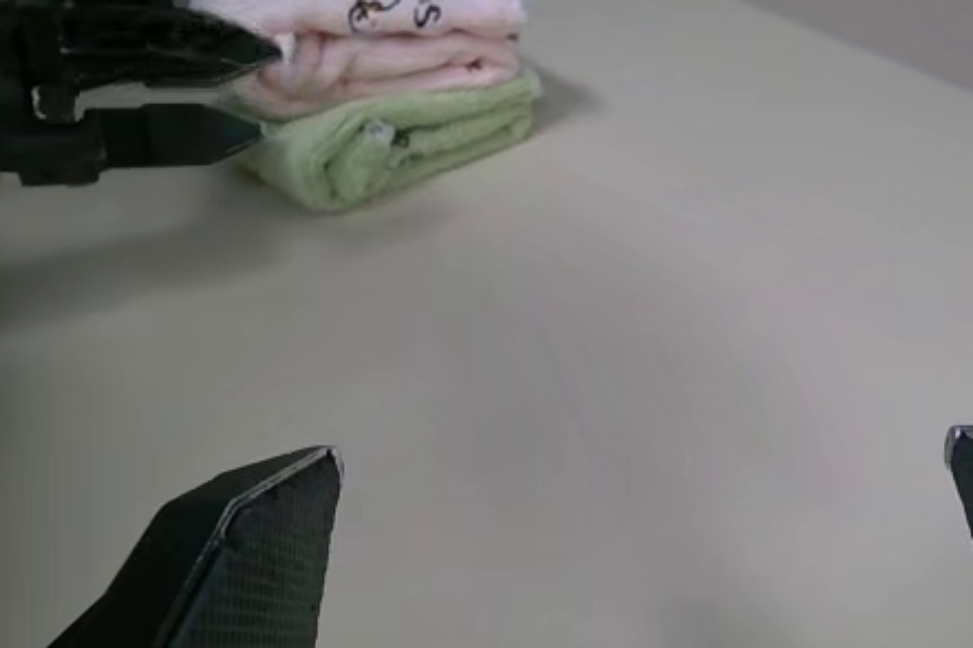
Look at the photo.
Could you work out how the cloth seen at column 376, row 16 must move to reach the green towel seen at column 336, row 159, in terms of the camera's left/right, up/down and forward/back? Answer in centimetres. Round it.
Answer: Left by 2 centimetres / down by 7 centimetres / back by 0 centimetres
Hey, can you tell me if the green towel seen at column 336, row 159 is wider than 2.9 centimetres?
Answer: Yes
